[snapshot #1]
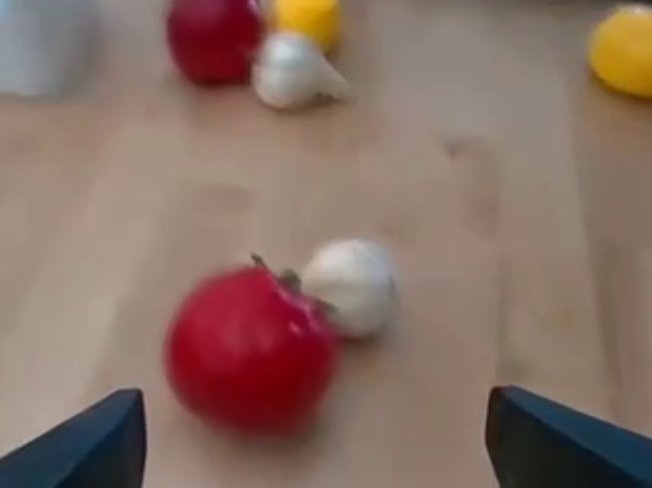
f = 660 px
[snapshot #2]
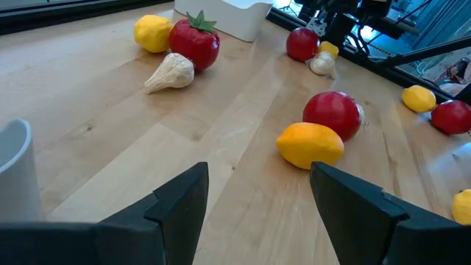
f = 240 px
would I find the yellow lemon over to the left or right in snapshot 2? Right.
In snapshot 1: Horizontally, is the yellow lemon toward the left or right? Right.
